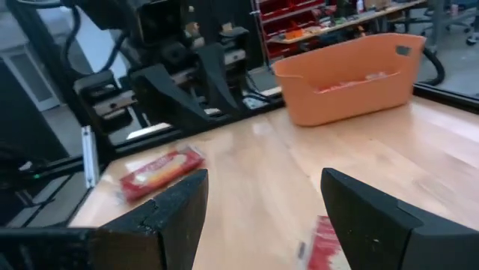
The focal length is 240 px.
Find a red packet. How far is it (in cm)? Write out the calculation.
Location: (180, 161)
Edge pixels: (122, 193), (198, 152)
Size in the image = √((198 − 122)² + (193 − 152)²) = 86 px
Actual size ≈ 15.8 cm
Distance from the camera = focal length × actual size ÷ size in the image = 240 × 15.8 ÷ 86 = 44.1 cm
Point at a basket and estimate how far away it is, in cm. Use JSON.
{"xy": [363, 64], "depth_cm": 58.4}
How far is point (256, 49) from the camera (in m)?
3.86
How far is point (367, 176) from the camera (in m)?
0.33
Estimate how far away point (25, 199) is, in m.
2.27
